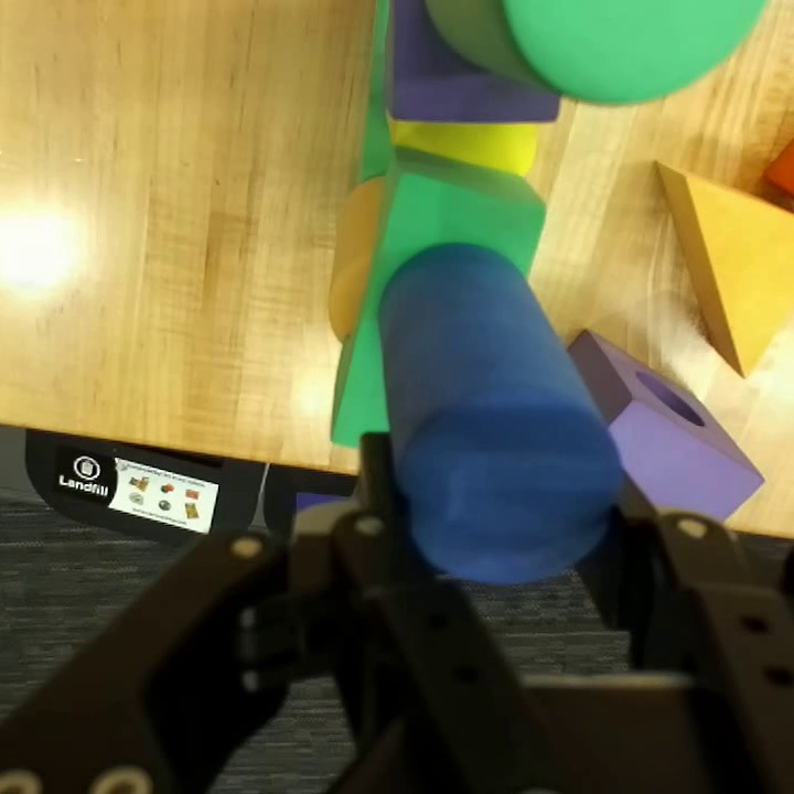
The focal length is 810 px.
Question: If the photo is rotated 90 degrees clockwise, which ends up farther left: the green block at 451,202 or the blue cylinder at 500,437?
Answer: The blue cylinder.

Question: Would light from a torch held at the holed block at 686,464 have to travel left or right across the picture to reach the green block at 451,202?
Answer: Left.

Question: Putting the triangle at 755,249 and the blue cylinder at 500,437 in a lunchbox without changing their sideways order in the image, on which side does the triangle at 755,249 end up: left or right?
Answer: Right.

Question: If the robot shifts sideways to the camera's right, does it go away from or toward the holed block at 686,464?
Answer: Toward.

Question: Under the convention that brightness falls off with distance from the lens in a depth image, which object shows up more dimly, the green block at 451,202 or the holed block at 686,464?
Answer: The holed block.

Question: Would a small pan to the right move the triangle at 755,249 closer to the edge of the picture?
Answer: No.

